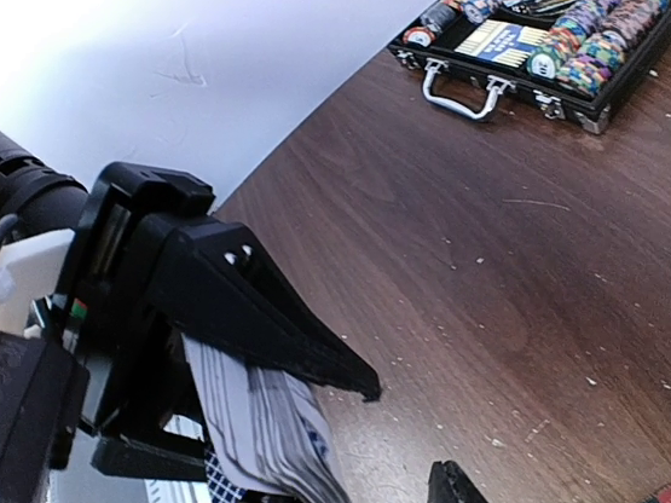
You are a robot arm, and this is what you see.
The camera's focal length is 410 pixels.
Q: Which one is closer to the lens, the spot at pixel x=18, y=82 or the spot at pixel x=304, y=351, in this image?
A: The spot at pixel x=304, y=351.
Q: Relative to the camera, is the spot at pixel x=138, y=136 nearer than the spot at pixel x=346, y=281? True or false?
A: False.
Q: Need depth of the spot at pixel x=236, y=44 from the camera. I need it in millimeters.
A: ~512 mm.
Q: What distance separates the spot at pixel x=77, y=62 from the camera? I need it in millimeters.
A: ~450 mm.
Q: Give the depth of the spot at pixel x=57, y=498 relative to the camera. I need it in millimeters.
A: ~519 mm.
